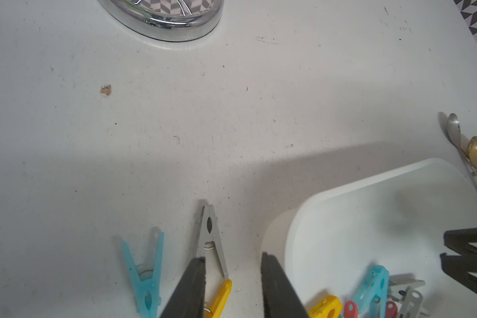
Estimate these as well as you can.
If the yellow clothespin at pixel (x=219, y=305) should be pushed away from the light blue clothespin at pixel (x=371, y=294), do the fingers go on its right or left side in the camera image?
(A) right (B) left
A
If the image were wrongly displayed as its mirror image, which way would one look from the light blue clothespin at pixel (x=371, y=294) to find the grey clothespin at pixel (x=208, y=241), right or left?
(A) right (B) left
A
